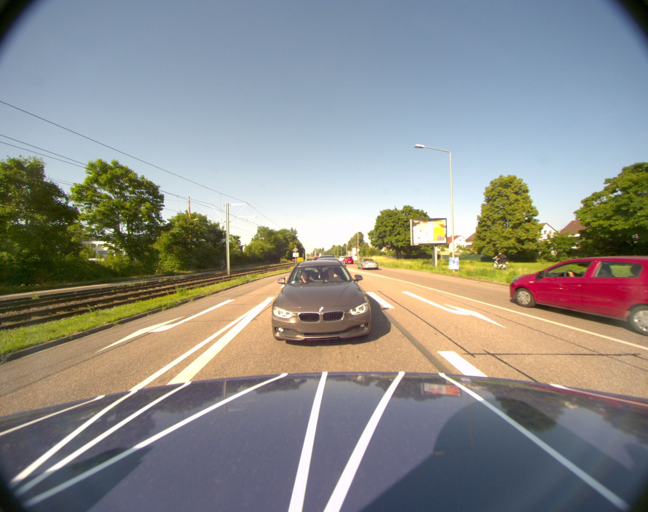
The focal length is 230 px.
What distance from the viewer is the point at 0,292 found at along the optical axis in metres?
13.9

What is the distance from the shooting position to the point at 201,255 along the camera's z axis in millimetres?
35029

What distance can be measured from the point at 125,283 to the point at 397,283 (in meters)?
22.0

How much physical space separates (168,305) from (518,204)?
155ft

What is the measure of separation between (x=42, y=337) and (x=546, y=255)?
55125 millimetres

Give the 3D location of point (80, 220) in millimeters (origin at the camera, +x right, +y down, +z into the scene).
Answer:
(-21059, -3303, 19563)

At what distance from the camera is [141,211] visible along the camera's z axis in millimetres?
22368

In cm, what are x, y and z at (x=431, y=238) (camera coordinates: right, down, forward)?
(1123, -214, 2408)

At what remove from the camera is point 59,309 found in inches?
363

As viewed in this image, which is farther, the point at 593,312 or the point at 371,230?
the point at 371,230

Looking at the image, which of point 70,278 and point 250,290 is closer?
point 250,290

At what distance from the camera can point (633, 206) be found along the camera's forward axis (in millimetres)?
21181

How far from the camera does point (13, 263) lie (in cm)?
1523

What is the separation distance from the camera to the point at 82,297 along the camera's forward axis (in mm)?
12159

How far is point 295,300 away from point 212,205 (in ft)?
73.7

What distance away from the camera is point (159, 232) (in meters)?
26.6

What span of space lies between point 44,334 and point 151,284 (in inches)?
556

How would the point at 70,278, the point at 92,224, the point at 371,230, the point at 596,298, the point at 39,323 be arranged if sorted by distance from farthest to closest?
the point at 371,230 → the point at 92,224 → the point at 70,278 → the point at 39,323 → the point at 596,298

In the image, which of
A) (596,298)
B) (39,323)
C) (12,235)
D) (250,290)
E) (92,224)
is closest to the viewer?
(596,298)

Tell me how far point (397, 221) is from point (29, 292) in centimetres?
5860

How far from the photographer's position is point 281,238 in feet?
261

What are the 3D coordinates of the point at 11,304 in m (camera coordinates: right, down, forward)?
(-14.25, 2.09, 10.35)

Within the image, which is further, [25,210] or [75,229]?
[75,229]
